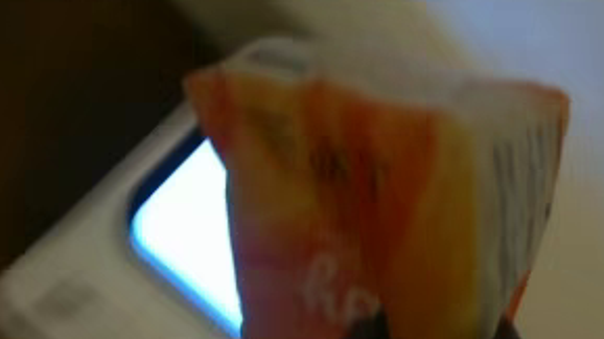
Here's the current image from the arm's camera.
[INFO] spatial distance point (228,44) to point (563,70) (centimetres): 16
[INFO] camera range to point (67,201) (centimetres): 28
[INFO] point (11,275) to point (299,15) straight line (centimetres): 14
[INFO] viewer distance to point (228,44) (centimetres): 32
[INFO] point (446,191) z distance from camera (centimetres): 8
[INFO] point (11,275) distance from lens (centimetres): 22
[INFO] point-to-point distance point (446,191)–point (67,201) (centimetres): 23
